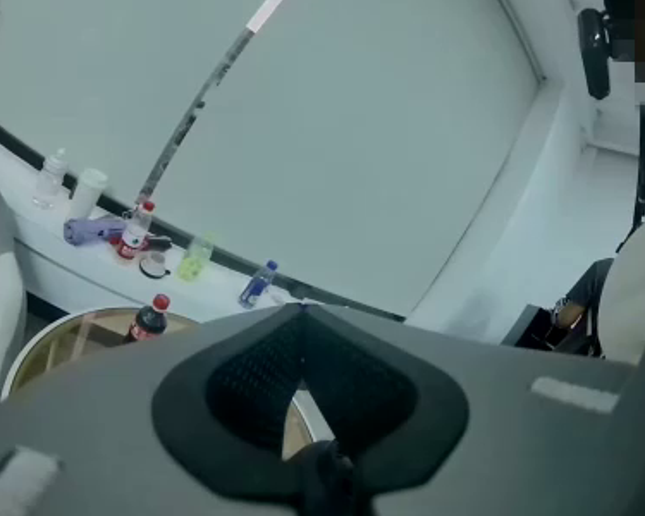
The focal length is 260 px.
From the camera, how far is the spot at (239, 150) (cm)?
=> Roughly 82.7 centimeters.
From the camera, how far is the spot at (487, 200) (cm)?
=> Roughly 161.3 centimeters.
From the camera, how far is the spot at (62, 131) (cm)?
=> Roughly 54.8 centimeters.
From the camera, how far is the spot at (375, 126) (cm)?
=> Roughly 99.5 centimeters.
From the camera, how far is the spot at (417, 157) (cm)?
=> Roughly 116.8 centimeters.
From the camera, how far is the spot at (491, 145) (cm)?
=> Roughly 138.7 centimeters.
